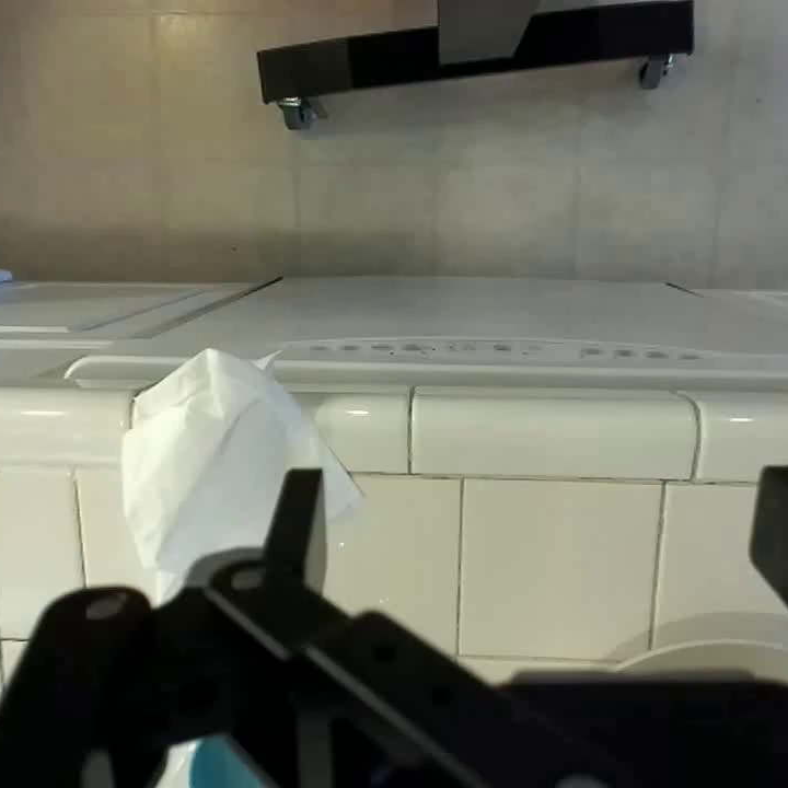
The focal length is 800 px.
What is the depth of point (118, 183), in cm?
133.2
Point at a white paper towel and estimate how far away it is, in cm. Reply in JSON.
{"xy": [220, 436], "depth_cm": 40.0}
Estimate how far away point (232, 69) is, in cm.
127.3
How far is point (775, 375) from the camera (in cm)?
49.3
